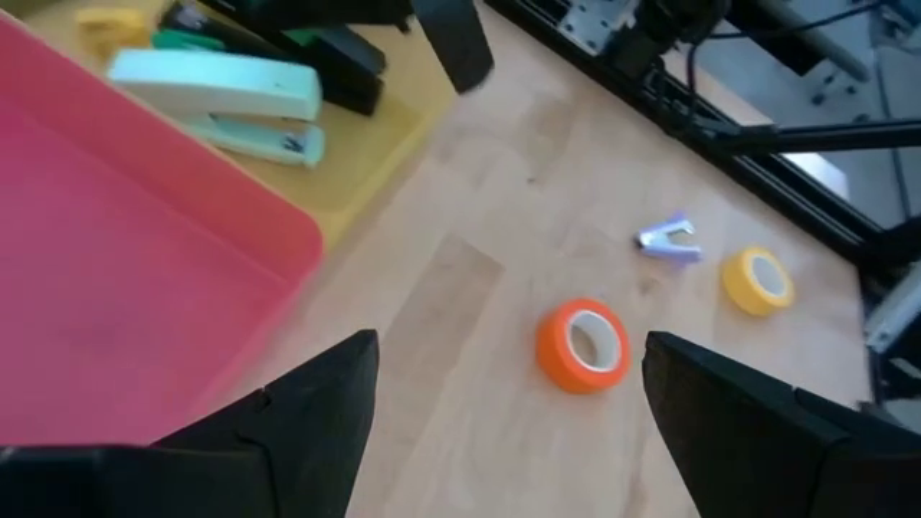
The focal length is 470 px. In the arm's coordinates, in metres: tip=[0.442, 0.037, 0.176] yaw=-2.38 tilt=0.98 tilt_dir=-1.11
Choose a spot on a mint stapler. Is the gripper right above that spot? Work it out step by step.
Mint stapler: at (216, 94)
Spot straight below the gripper: (352, 464)
Error right in the picture ≈ -0.113 m
Error up in the picture ≈ 0.181 m
Picture right, in the arm's axes = (cos(yaw), sin(yaw)) = (cos(-2.38), sin(-2.38)) = (-0.724, -0.690)
Picture up, in the arm's axes = (-sin(yaw), cos(yaw)) = (0.690, -0.724)
Move = error right × picture right + error up × picture up = -0.113 × (-0.724, -0.690) + 0.181 × (0.690, -0.724) = (0.207, -0.053) m
Target = tip + move = (0.442, 0.037) + (0.207, -0.053) = (0.649, -0.016) m
Length of the move = √(0.207² + (-0.053)²) = 0.214 m
Lined up (within 0.02 m)? 0.214 ≥ 0.02, so no
